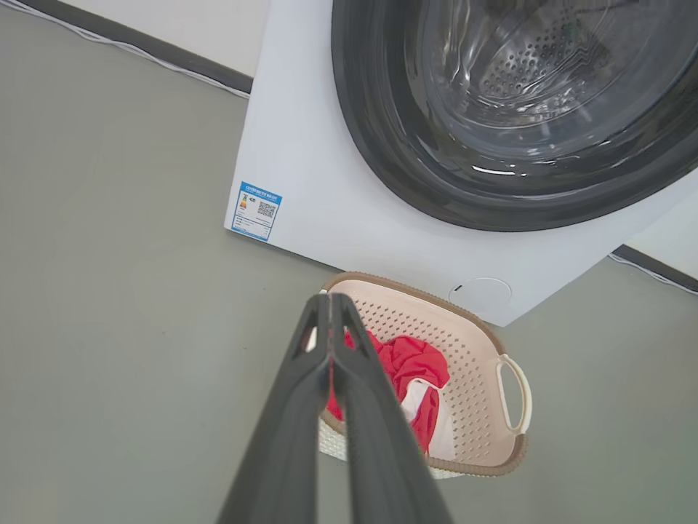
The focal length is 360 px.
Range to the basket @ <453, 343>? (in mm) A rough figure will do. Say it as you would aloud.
Five hundred eighty-six millimetres.
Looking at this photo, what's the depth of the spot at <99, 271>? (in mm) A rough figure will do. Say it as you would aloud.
Five hundred twenty millimetres.
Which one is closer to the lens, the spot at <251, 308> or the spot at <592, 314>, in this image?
The spot at <251, 308>.
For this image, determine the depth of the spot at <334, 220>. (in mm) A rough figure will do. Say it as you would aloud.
Five hundred ninety-three millimetres.
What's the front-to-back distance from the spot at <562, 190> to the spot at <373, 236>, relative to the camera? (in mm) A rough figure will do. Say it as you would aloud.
One hundred twenty-two millimetres.
